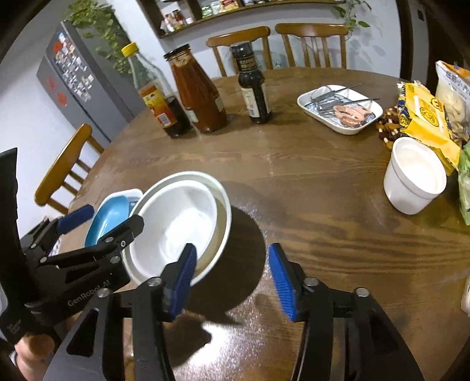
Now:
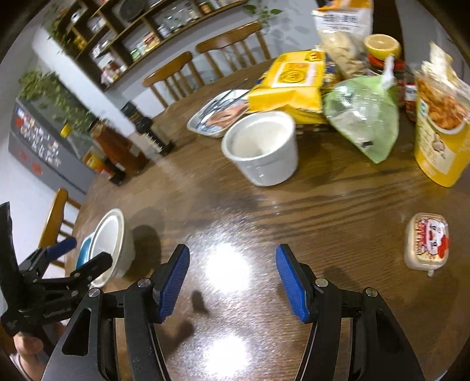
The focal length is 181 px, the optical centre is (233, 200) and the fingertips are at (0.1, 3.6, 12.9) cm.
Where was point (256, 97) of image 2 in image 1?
[415, 123]
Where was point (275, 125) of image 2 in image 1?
[419, 158]
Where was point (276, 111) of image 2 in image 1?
[429, 148]
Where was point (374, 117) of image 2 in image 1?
out of view
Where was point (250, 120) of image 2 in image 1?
[407, 142]
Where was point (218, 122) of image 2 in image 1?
[339, 116]
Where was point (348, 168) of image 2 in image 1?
[448, 219]
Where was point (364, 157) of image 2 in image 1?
[458, 216]
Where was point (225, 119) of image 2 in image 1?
[346, 116]
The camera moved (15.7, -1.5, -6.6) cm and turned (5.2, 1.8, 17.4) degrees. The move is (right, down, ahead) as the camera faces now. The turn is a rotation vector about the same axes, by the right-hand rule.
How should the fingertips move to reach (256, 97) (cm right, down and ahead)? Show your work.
Same point in image 1: (415, 123)
Lens distortion: too large to triangulate
Estimated depth: about 20.1 cm
Right of the camera: about 2.8 cm
Down from the camera: about -13.0 cm
From the fingertips = (right, down, depth) - fingertips = (2.8, -13.0, 20.1) - (0.1, 3.6, 12.9) = (2.7, -16.6, 7.2) cm
Between the fingers? no
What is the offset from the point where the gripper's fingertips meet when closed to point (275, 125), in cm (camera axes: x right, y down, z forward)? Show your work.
Same point in image 1: (419, 158)
Lens distortion: too large to triangulate
Estimated depth: about 20.6 cm
Right of the camera: about 5.1 cm
Down from the camera: about -9.3 cm
From the fingertips = (right, down, depth) - fingertips = (5.1, -9.3, 20.6) - (0.1, 3.6, 12.9) = (5.0, -12.9, 7.7) cm
Between the fingers? no
